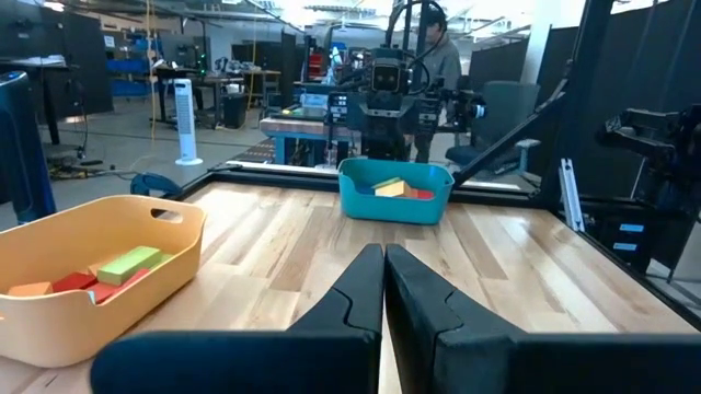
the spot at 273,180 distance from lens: 77.9 cm.
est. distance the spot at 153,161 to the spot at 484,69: 375.9 cm.
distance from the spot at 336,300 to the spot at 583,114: 76.8 cm.
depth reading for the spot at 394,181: 68.2 cm.
